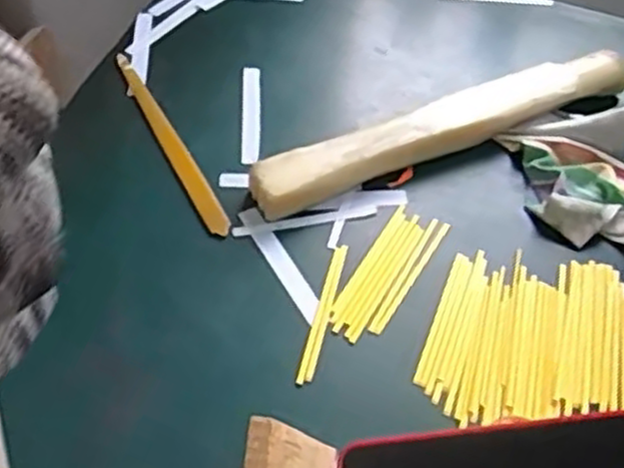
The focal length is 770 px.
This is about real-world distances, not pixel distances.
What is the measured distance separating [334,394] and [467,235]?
0.164m

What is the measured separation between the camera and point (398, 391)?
1.638 ft

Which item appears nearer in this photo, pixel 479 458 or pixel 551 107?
pixel 479 458

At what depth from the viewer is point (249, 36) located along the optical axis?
68.7 centimetres

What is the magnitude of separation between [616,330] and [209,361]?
0.279 m

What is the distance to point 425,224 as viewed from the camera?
1.905 ft

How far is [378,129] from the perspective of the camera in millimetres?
601

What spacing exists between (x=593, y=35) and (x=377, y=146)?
0.971 feet

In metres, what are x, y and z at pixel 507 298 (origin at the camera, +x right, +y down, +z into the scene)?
(0.136, 0.044, 0.548)

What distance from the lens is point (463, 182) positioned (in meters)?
0.612

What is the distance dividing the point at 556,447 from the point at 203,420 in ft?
0.692

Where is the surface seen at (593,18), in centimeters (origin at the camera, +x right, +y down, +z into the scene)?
(27.1, -20.8, 75.0)

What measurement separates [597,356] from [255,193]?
0.261 meters

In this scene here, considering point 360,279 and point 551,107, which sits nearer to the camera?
point 360,279

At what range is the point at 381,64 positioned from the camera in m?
0.687

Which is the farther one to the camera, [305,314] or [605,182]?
[605,182]

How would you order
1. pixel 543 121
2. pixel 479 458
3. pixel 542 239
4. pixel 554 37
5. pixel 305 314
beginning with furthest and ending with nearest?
pixel 554 37 → pixel 543 121 → pixel 542 239 → pixel 305 314 → pixel 479 458

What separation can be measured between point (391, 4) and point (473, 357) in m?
0.373

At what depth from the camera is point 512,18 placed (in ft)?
2.446

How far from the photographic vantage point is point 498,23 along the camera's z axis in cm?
74.3

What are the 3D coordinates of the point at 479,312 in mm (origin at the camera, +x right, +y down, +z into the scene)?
(115, 54, 540)

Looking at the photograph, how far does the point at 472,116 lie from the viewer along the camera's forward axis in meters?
0.612

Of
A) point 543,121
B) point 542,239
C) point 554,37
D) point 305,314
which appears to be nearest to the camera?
point 305,314
